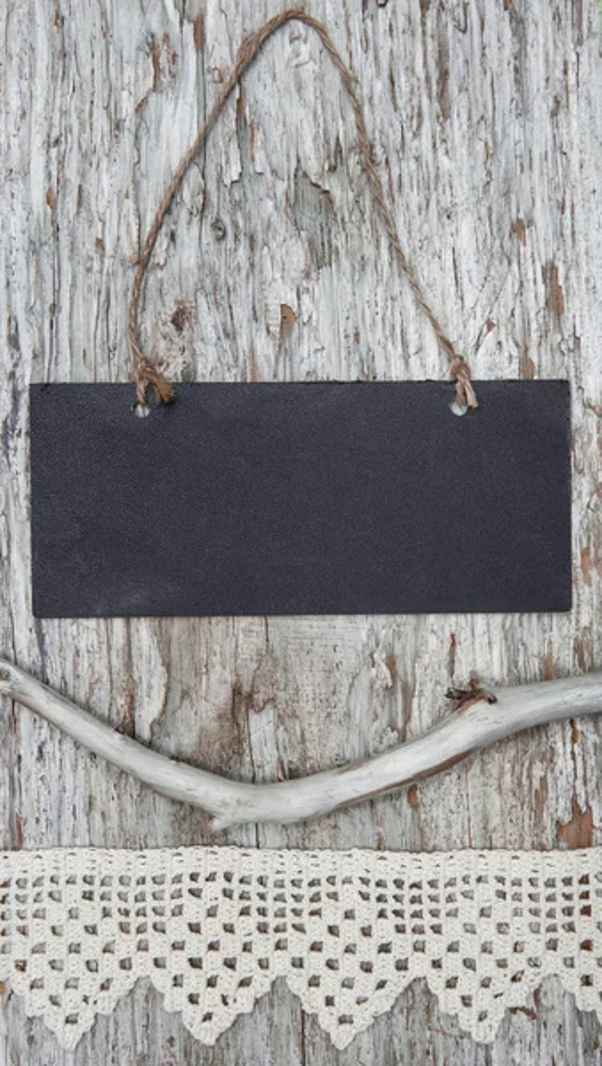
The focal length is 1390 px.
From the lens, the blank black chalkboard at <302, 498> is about 51.5 centimetres away.
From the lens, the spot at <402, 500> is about 51.6 centimetres away.
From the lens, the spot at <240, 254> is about 51.9 centimetres away.
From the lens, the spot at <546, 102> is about 52.0 centimetres away.
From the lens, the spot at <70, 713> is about 50.6 centimetres away.
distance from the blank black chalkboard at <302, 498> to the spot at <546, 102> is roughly 17.4 centimetres
